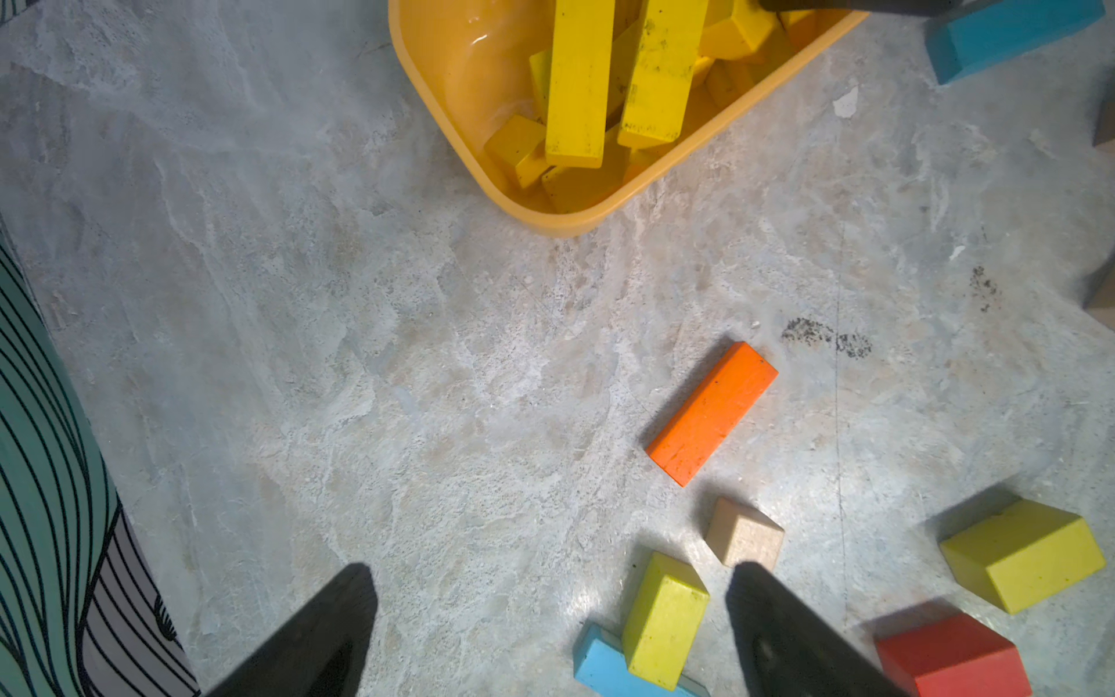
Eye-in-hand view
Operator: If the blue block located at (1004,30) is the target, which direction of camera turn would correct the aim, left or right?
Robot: Right.
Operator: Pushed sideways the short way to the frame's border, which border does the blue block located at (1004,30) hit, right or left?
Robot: Right.
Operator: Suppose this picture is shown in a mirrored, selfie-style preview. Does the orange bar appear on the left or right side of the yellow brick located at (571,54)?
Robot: Left.
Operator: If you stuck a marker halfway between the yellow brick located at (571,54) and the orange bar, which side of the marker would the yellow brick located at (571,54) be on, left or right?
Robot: Left.
